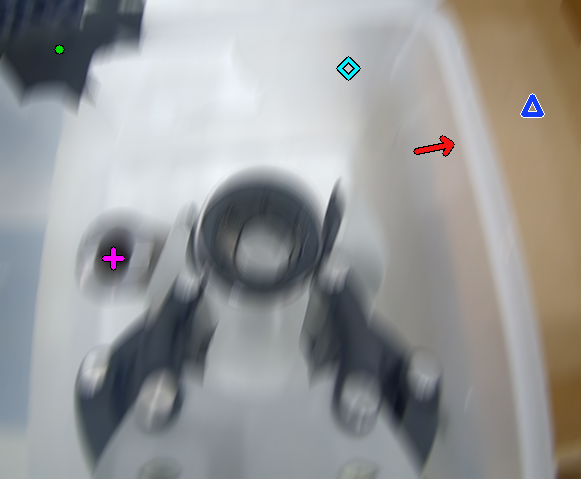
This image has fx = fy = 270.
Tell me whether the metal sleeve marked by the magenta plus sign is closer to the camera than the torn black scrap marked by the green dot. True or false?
false
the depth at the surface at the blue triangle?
about 191 mm
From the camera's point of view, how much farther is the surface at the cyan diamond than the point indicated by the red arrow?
about 24 mm
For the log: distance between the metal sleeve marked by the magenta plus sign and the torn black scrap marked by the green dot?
about 91 mm
